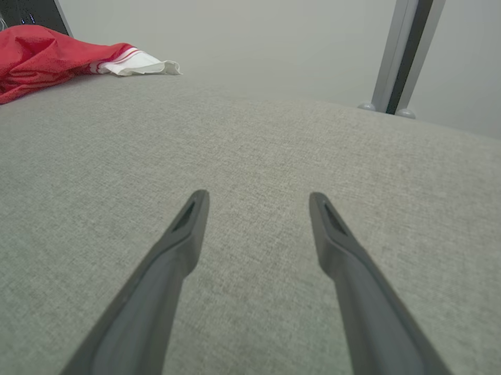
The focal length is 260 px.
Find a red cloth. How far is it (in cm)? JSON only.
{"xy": [27, 59], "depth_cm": 32.1}
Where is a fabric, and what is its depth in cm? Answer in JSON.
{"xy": [67, 168], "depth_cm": 19.4}
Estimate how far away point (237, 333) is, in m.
0.10
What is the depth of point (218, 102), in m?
0.29
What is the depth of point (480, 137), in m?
0.24
